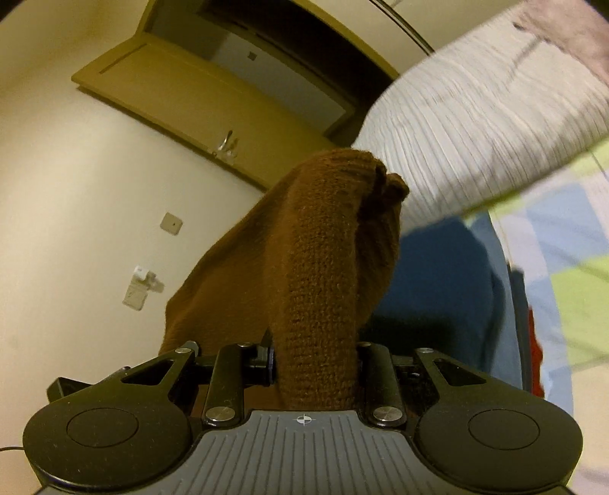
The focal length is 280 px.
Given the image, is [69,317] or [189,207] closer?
[69,317]

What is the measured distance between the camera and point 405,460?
42 millimetres

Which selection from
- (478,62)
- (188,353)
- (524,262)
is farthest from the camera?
(478,62)

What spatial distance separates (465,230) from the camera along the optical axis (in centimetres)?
26.6

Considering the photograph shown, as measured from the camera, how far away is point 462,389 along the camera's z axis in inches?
2.42

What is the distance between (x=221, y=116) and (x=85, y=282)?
3.825 feet

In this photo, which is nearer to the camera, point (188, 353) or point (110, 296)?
point (188, 353)

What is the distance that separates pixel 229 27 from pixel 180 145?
181.0 centimetres

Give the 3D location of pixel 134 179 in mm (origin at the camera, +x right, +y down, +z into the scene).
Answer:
(-814, -409, 1140)

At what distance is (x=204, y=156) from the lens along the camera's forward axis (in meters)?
1.441

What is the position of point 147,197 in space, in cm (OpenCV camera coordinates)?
(-73.9, -31.9, 116.3)

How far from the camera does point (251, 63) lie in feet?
7.702

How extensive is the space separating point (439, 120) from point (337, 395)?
68.4 centimetres

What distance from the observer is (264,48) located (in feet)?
7.270

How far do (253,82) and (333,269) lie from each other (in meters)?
3.171

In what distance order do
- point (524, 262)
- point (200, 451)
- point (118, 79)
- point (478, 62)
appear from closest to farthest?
1. point (200, 451)
2. point (524, 262)
3. point (478, 62)
4. point (118, 79)

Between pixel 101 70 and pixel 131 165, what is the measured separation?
0.731 meters

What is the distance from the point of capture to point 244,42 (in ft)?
7.024

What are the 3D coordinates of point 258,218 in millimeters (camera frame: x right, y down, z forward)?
(-30, -30, 178)

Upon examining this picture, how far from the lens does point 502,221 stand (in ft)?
1.561

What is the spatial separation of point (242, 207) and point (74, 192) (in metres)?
0.891

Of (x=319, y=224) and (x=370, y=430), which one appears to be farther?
(x=319, y=224)

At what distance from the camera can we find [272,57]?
2295 millimetres
